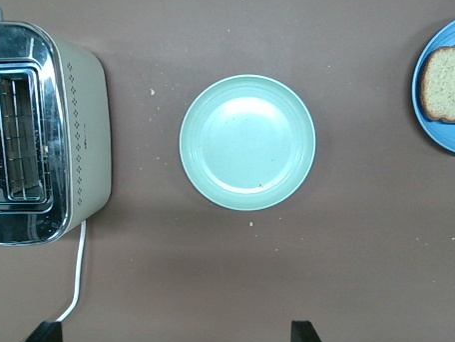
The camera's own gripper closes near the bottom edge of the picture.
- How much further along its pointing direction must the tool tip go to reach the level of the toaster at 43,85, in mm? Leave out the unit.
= 263
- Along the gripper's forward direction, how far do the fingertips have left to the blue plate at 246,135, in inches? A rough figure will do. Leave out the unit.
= 17
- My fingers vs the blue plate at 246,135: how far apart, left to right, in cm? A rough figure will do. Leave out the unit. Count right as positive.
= 8
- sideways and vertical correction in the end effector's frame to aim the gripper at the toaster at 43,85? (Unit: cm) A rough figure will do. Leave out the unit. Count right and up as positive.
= [-16, 14]
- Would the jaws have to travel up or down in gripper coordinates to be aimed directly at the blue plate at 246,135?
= up
